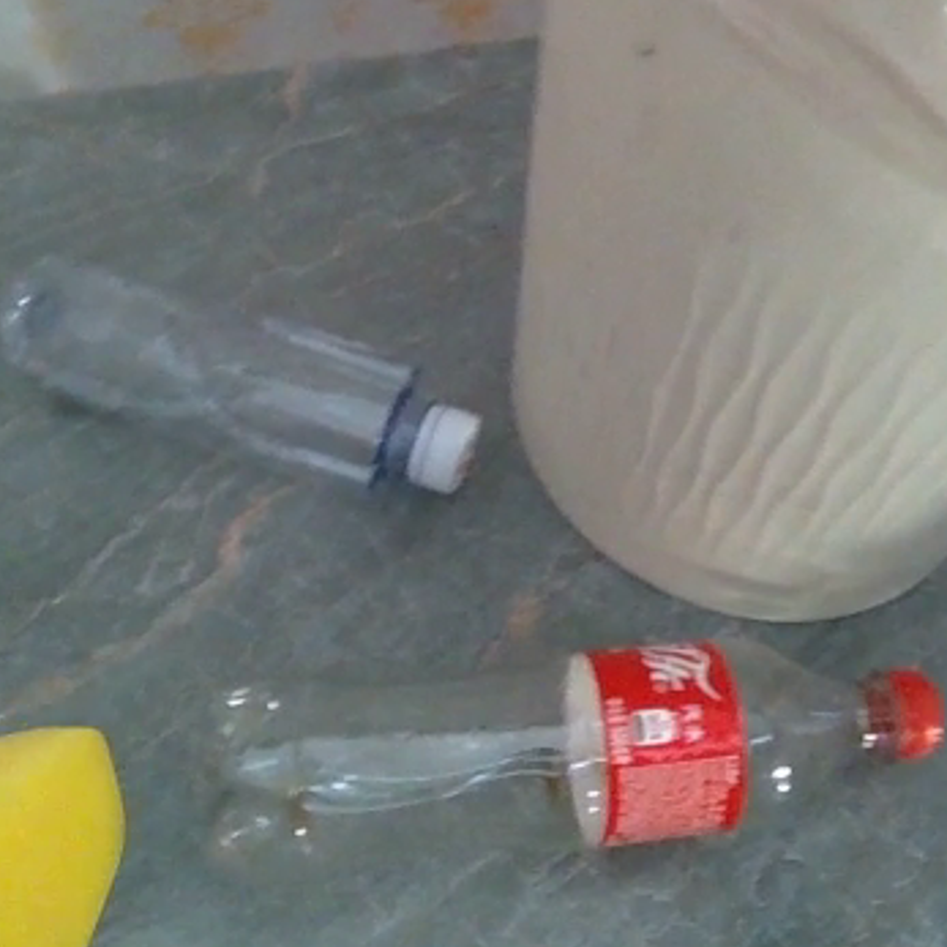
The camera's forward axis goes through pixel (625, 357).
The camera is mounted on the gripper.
Q: in camera coordinates (x right, y down, z forward), what is the position of the white-capped bottle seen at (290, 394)? use mm.
A: -125, 14, 401
